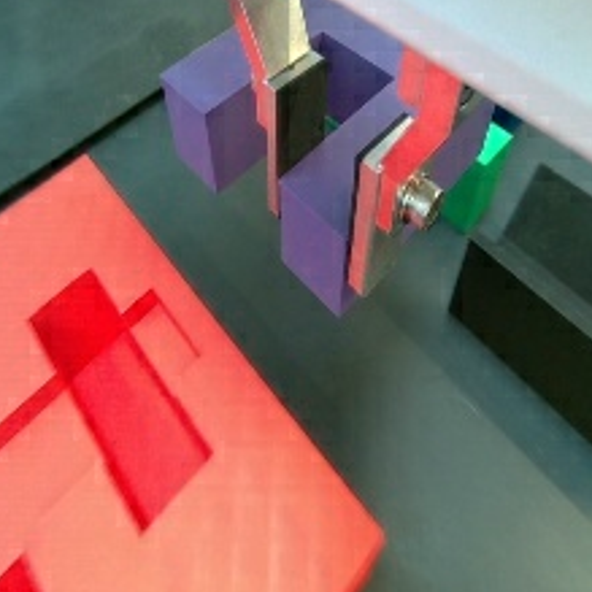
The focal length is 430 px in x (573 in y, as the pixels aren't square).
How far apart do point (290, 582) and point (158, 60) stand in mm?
334

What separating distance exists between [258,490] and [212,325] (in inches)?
2.45

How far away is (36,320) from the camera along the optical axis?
205mm

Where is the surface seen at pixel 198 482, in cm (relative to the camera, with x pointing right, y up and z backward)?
(-3.8, -5.4, -16.2)

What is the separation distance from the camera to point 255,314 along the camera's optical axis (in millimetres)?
263

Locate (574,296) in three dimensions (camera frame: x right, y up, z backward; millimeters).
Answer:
(167, 0, -250)

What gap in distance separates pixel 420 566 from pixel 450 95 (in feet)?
0.54

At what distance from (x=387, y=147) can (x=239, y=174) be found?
9.4 cm

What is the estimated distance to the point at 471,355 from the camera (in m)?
0.24

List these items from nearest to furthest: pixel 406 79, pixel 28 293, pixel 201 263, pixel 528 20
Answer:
pixel 528 20
pixel 406 79
pixel 28 293
pixel 201 263

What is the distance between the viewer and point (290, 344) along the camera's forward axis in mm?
252

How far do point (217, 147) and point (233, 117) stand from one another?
12 millimetres

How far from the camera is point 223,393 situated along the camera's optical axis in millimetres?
179

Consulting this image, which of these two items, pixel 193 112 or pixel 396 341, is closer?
pixel 193 112

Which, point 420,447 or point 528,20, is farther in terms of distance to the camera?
point 420,447

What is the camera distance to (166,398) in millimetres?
230

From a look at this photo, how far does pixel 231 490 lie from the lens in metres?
0.16

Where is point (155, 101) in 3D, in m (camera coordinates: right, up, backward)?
(-0.122, 0.127, -0.372)

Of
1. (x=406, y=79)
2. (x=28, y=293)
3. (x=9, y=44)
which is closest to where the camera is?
(x=406, y=79)

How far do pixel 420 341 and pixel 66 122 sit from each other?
29.2cm

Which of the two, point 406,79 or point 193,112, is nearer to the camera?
point 406,79

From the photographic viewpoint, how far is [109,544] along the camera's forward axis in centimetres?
15.3

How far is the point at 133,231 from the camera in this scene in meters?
0.23
